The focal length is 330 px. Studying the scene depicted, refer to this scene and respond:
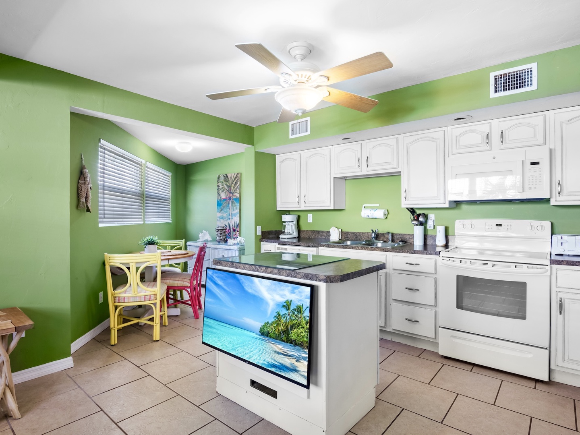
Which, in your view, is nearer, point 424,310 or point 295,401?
point 295,401

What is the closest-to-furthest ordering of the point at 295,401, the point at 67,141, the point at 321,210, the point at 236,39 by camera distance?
the point at 295,401, the point at 236,39, the point at 67,141, the point at 321,210

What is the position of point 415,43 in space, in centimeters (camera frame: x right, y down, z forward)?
(92, -127, 237)

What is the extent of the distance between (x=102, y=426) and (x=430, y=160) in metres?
3.39

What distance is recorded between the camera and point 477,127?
297cm

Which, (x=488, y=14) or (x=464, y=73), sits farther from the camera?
(x=464, y=73)

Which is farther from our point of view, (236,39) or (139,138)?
(139,138)

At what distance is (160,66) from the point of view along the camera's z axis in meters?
2.74

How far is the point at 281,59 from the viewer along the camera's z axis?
2596 millimetres

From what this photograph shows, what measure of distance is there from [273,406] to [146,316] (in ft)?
7.29

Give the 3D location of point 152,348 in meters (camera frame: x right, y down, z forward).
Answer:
(-1.34, 1.27, 3.20)

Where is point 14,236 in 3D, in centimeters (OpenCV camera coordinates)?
(-212, 15, 254)

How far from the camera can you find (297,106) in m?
2.26

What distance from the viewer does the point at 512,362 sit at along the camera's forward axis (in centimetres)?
255

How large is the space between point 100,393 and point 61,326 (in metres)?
0.76

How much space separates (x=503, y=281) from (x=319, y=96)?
205 centimetres

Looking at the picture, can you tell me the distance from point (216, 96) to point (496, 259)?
252 cm

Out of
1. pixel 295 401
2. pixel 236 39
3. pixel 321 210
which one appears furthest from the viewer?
pixel 321 210

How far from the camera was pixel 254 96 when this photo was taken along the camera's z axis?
3380mm

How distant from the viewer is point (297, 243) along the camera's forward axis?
4019 millimetres

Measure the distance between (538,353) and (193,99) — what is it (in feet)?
12.6

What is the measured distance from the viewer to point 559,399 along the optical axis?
226 cm

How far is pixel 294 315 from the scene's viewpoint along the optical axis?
179 centimetres
